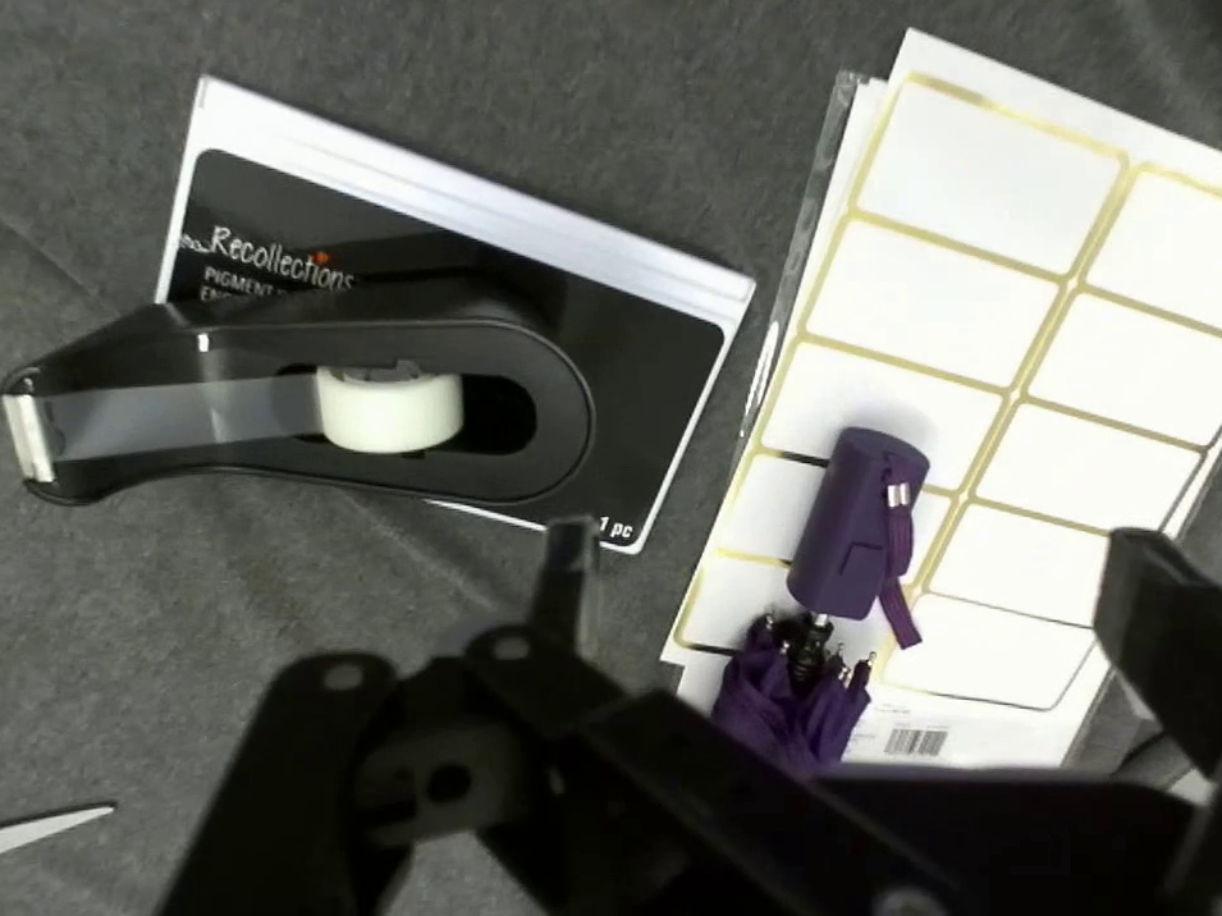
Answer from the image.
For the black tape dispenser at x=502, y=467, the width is 6.1 cm.
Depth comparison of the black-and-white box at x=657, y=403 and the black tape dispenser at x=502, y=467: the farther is the black-and-white box.
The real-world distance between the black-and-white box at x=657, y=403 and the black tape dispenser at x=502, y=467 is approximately 8.8 cm.
